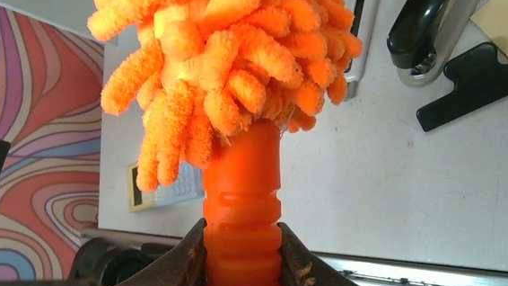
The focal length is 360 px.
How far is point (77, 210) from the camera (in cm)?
68.5
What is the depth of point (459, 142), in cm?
28.6
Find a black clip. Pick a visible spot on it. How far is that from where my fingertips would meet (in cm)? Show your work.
Where the fingertips would meet: pixel (245, 229), depth ≈ 14.9 cm
Black clip: pixel (482, 80), depth ≈ 26.9 cm
Forward = object depth − fingertip depth = 26.9 − 14.9 = 12.0 cm
Right of the fingertips ≈ 18.0 cm
Down from the fingertips ≈ -9.9 cm
Total distance = √(forward² + right² + down²) = √(12.0² + 18.0² + (-9.9)²) = 23.8 cm
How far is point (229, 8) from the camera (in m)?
0.087
